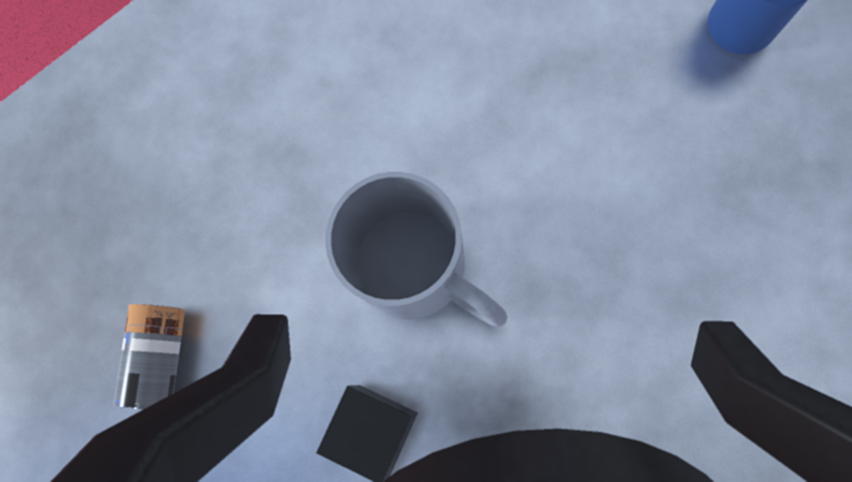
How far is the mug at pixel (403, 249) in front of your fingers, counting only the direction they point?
242 mm

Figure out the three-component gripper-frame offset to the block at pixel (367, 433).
49 mm to the left, 159 mm down and 147 mm forward

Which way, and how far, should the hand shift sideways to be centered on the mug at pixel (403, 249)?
31 mm to the left

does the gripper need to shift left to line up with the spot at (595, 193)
nope

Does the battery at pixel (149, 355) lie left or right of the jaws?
left

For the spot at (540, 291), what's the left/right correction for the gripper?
56 mm to the right

